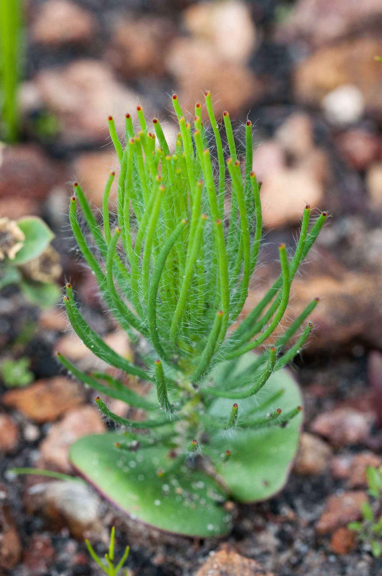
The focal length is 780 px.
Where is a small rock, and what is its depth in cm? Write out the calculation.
Pixel: (86, 100)
Endpoints: (34, 78), (136, 120)
Size in the image = sqrt((136 - 34)**2 + (120 - 78)**2) = 110 px
True size ~ 2.1 cm
Depth = focal length * true size / size in the image = 780 * 2.1 / 110 = 14.9 cm
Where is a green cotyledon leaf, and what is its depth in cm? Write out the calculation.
Pixel: (152, 486)
Endpoints: (71, 446), (230, 526)
Size in the image = sqrt((230 - 71)**2 + (526 - 446)**2) = 178 px
True size ~ 1.9 cm
Depth = focal length * true size / size in the image = 780 * 1.9 / 178 = 8.3 cm
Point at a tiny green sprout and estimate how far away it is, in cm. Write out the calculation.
Pixel: (188, 326)
Endpoints: (175, 94), (195, 533)
Size in the image = sqrt((195 - 175)**2 + (533 - 94)**2) = 439 px
True size ~ 4.4 cm
Depth = focal length * true size / size in the image = 780 * 4.4 / 439 = 7.8 cm
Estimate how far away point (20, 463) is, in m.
0.10
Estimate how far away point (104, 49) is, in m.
0.16
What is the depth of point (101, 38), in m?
0.17
